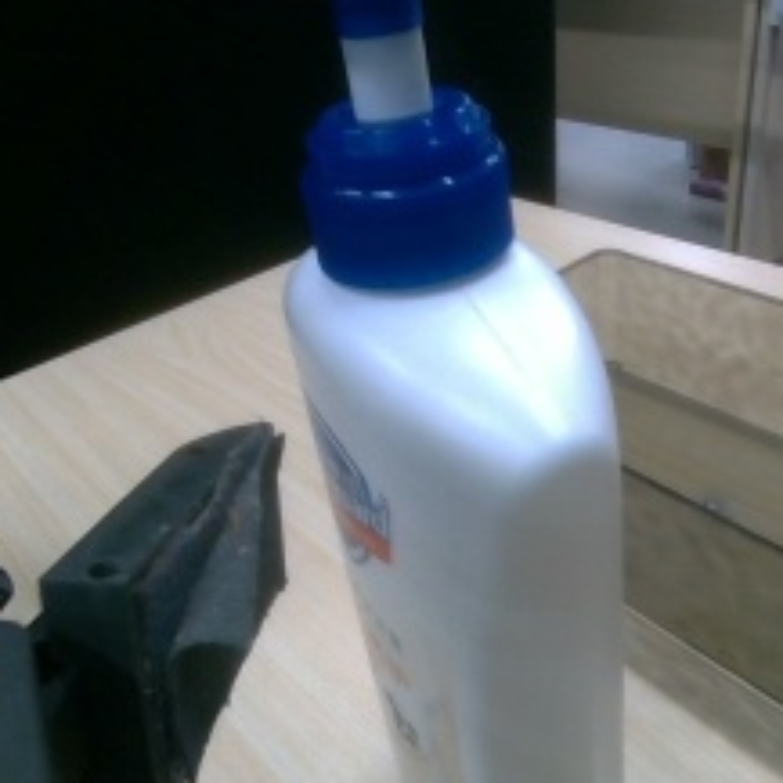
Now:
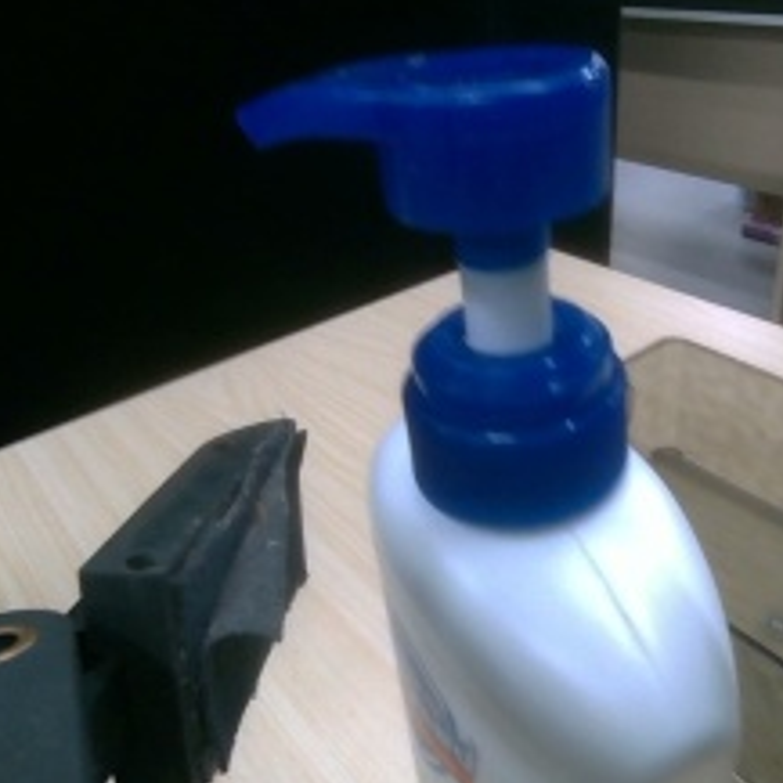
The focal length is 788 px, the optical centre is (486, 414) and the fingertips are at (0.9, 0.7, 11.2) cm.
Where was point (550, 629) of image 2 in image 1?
[443, 374]
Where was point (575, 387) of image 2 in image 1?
[452, 142]
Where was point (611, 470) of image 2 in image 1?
[497, 241]
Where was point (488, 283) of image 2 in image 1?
[368, 53]
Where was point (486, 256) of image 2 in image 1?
[363, 24]
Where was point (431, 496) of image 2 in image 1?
[332, 271]
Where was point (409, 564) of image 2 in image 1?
[321, 351]
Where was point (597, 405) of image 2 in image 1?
[474, 167]
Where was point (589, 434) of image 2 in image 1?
[469, 194]
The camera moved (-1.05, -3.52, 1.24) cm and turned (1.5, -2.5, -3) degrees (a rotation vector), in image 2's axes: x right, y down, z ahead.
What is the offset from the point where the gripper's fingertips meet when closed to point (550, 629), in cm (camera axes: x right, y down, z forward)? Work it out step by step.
Match in image 1: (443, 374)
Lens distortion: small
Without the rotation = (443, 374) rotated by (-1.5, 2.5, 3) degrees = (479, 393)
Shift in y = 393 − 629 = -236 px
Pixels from centre = 393 − 414 = -21 px
Depth = (focal length × move down − pixels from centre × move ahead) / shift = (788 × (-3.52) − (-21) × 1.24) / (-236) = (-2773.76 − (-26.04)) / (-236) = -2747.72 / (-236) = 11.6 cm
Right of the camera = (x − centre x) × depth / focal length = (550 − 486) × 11.6 / 788 = 0.9 cm
Down from the camera = (y − centre y) × depth / focal length = (629 − 414) × 11.6 / 788 = 3.2 cm
Offset = (right, down, depth) − fingertips = (0.9, 3.2, 11.6) − (0.9, 0.7, 11.2) = (0.0, 2.5, 0.4) cm
Between the fingers? no
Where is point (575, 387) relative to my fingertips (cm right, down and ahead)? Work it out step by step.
Match in image 1: (452, 142)
Lens distortion: small
Without the rotation = (452, 142) rotated by (-1.5, 2.5, 3) degrees = (500, 165)
Shift in y = 165 − 387 = -222 px
Pixels from centre = 165 − 414 = -249 px
Depth = (focal length × move down − pixels from centre × move ahead) / shift = (788 × (-3.52) − (-249) × 1.24) / (-222) = (-2773.76 − (-308.76)) / (-222) = -2465 / (-222) = 11.1 cm
Right of the camera = (x − centre x) × depth / focal length = (575 − 486) × 11.1 / 788 = 1.3 cm
Down from the camera = (y − centre y) × depth / focal length = (387 − 414) × 11.1 / 788 = -0.4 cm
Offset = (right, down, depth) − fingertips = (1.3, -0.4, 11.1) − (0.9, 0.7, 11.2) = (0.4, -1.1, -0.1) cm
Between the fingers? maybe
